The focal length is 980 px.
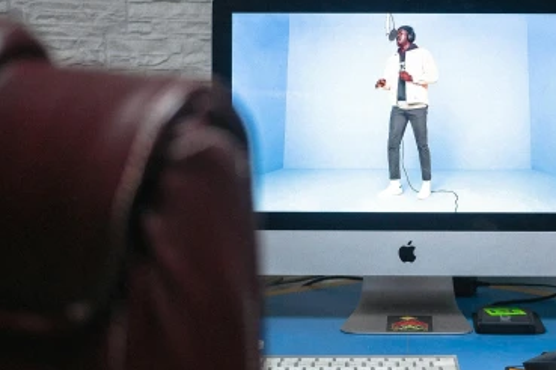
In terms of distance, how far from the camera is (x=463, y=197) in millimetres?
1447

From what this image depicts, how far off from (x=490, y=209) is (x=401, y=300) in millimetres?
227

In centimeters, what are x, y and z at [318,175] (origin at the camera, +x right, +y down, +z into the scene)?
(6, -1, 147)

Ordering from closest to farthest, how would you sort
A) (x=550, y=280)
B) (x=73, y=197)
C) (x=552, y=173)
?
(x=73, y=197) → (x=552, y=173) → (x=550, y=280)

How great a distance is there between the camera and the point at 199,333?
413mm

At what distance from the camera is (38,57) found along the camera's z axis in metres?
0.44

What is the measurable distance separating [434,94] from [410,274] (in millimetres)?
270

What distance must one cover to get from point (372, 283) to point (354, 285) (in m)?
0.19

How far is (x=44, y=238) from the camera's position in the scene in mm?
392

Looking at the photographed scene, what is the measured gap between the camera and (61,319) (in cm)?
40

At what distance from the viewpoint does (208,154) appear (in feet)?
1.34

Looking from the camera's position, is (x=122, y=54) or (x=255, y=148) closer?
(x=255, y=148)

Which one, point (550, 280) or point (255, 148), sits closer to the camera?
point (255, 148)

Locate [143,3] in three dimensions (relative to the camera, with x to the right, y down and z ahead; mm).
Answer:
(-253, -344, 1881)

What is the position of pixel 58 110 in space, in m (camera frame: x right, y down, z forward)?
(-0.09, -0.03, 0.40)

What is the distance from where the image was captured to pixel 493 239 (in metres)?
1.43

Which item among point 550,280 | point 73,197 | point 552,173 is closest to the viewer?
point 73,197

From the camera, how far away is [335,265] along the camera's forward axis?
1.47 meters

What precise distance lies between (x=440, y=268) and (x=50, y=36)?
2.69ft

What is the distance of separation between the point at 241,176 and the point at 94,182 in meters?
0.07

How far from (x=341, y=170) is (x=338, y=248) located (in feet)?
0.38

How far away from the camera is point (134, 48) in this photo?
187 cm
